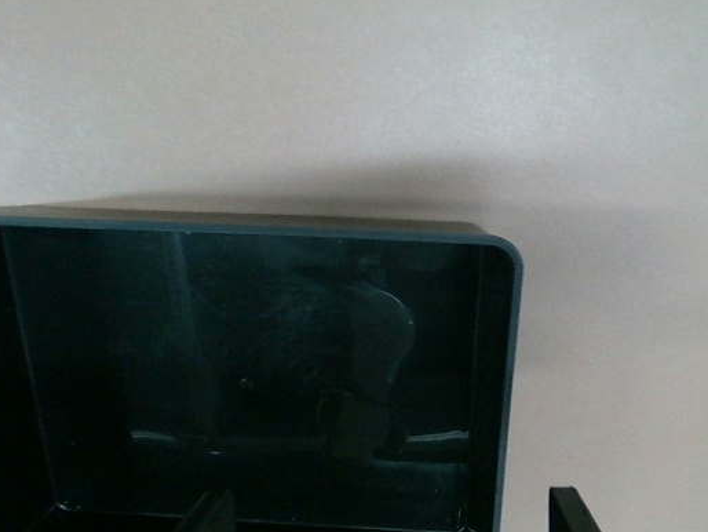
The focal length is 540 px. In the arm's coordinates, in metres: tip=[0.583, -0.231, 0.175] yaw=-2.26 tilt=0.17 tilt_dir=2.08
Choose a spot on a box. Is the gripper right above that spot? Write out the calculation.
Box: pixel (311, 367)
Spot straight below the gripper: (425, 319)
Gap right in the image: about -0.076 m
Gap up in the image: about -0.034 m
Image right, in the arm's axes = (cos(yaw), sin(yaw)) = (cos(-2.26), sin(-2.26)) = (-0.636, -0.772)
Image up, in the arm's axes = (-sin(yaw), cos(yaw)) = (0.772, -0.636)
Move = gap right * image right + gap up * image up = -0.076 * (-0.636, -0.772) + (-0.034) * (0.772, -0.636) = (0.022, 0.080) m
Goal = tip + move = (0.583, -0.231) + (0.022, 0.080) = (0.605, -0.151) m
Distance to move = sqrt(0.022^2 + 0.080^2) = 0.083 m
Lined up (within 0.02 m)? 0.083 >= 0.02, so no
